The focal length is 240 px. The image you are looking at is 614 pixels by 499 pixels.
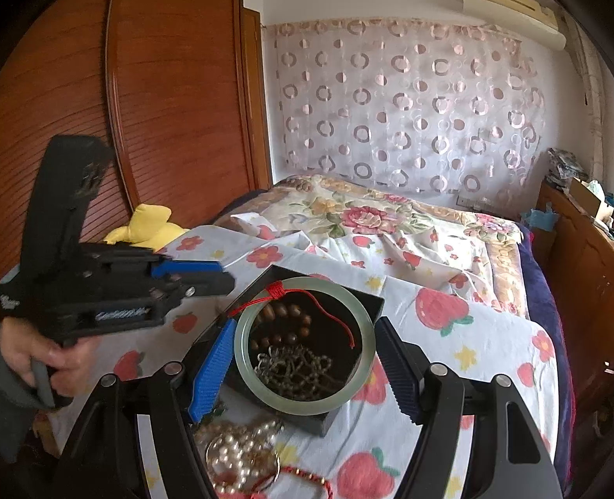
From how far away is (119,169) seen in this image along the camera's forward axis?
615 mm

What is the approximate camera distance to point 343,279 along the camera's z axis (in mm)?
321

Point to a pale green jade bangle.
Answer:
(245,356)

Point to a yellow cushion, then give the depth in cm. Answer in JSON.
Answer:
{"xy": [147, 227], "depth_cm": 59.7}

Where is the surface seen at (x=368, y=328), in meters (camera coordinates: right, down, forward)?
(0.030, 0.038, 0.111)

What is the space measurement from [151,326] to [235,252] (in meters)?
0.296

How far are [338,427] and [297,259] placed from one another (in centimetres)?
24.7

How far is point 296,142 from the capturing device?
205.4 cm

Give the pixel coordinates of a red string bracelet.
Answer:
[307, 477]

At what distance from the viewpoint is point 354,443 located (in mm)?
147

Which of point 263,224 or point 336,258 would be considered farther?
point 263,224

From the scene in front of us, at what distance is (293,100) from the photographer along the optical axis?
182.8cm

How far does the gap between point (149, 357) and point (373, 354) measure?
25.7 cm

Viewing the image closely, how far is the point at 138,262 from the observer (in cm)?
15.5

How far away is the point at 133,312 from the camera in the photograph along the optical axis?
0.296 feet

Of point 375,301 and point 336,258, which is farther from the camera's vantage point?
point 336,258

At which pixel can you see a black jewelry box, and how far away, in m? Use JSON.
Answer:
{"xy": [313, 423], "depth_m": 0.127}

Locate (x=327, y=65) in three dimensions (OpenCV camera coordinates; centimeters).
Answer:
(16.7, -150.2, 152.9)

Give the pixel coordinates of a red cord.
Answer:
(280,292)

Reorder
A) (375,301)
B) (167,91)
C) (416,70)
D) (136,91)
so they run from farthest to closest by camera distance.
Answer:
(416,70), (167,91), (136,91), (375,301)

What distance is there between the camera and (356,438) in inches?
5.93

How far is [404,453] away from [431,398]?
0.145 m

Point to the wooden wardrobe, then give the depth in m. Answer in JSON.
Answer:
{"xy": [151, 114], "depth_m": 0.658}
